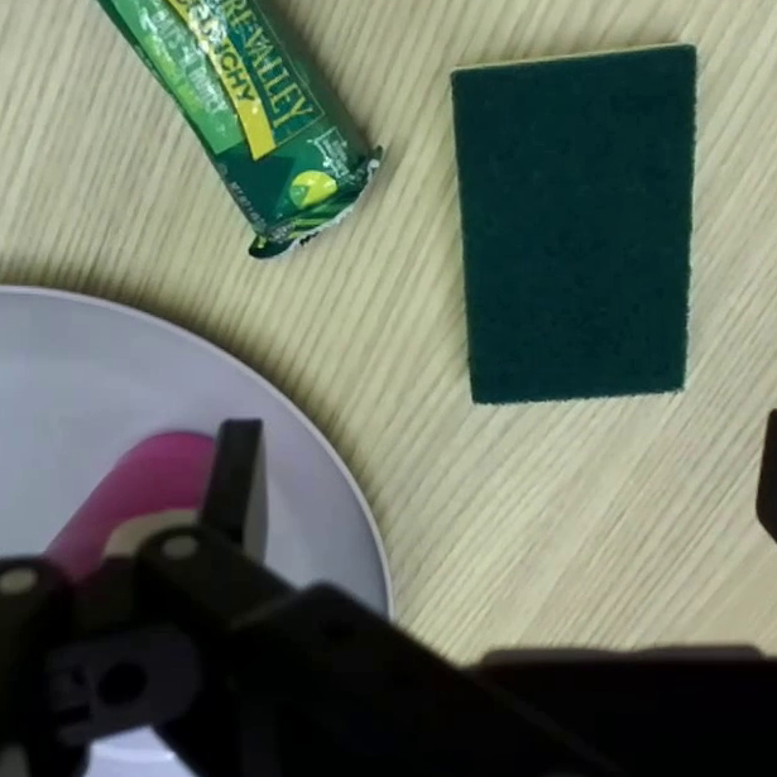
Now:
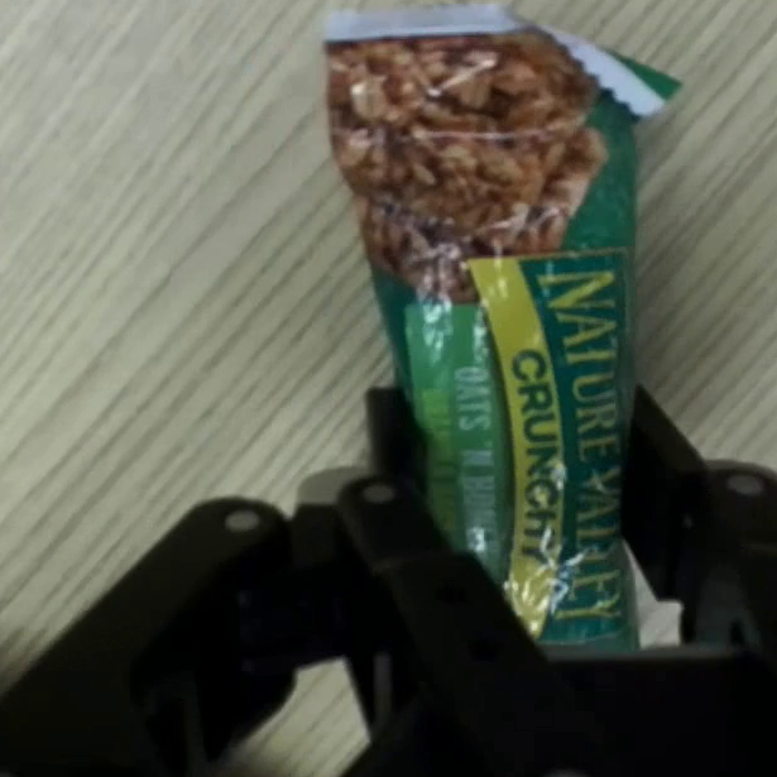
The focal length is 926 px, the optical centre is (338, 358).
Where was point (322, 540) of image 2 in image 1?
on the gripper
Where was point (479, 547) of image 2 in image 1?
[195, 110]
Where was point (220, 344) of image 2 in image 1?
[53, 47]
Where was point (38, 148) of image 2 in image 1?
out of view
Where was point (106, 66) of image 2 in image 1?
out of view
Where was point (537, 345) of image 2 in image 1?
out of view
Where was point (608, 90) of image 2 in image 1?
out of view
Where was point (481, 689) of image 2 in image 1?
on the gripper
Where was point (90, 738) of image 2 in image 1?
on the gripper
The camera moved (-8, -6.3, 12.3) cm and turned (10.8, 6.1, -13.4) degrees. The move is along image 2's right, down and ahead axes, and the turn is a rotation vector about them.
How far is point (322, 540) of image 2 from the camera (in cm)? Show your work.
In image 1: it moves with the camera, so can't triangulate
Depth by eye ≈ 12.6 cm
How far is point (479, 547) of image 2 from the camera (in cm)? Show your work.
In image 1: (195, 110)
Lens distortion: small
Corrected for the turn = (195, 110) rotated by (-10.8, -6.1, 13.4) degrees = (140, 249)
Disparity in x = 140 - 479 = -339 px
Pixels from centre = 140 - 338 = -198 px
Depth = (focal length × move right - pixels from centre × move ahead) / disparity = (926 × (-8) - (-198) × 12.3) / (-339) = (-7408 - (-2435.4)) / (-339) = -4972.6 / (-339) = 14.7 cm
